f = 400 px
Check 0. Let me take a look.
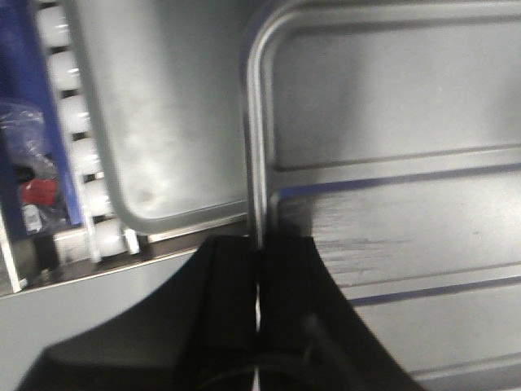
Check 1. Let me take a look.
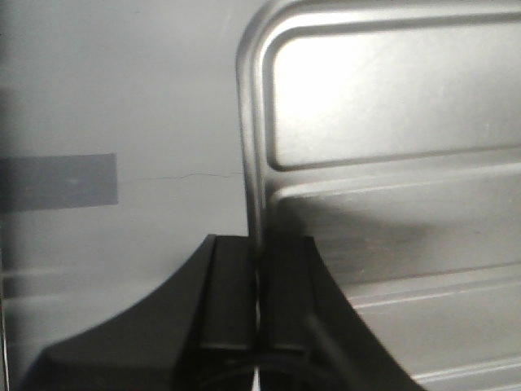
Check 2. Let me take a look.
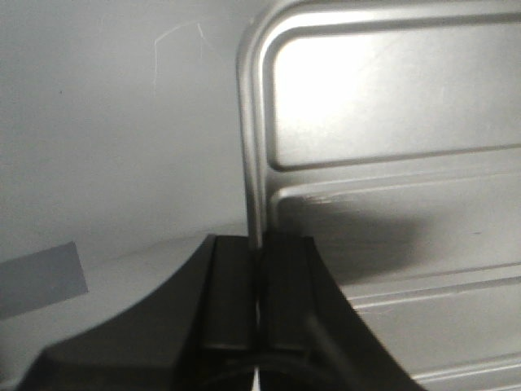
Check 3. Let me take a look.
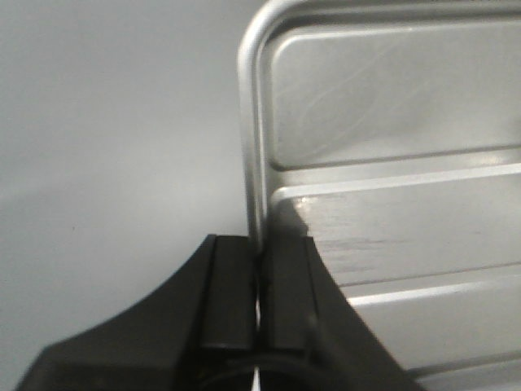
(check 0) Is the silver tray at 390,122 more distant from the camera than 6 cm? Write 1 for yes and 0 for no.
1
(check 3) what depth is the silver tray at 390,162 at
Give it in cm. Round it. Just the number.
12
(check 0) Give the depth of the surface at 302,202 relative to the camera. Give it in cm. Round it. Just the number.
12
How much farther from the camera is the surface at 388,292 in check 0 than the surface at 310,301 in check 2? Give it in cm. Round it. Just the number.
6
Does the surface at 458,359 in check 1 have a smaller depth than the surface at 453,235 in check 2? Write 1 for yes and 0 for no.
0
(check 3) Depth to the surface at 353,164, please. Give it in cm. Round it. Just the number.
12
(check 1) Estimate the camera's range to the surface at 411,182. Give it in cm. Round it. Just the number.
12
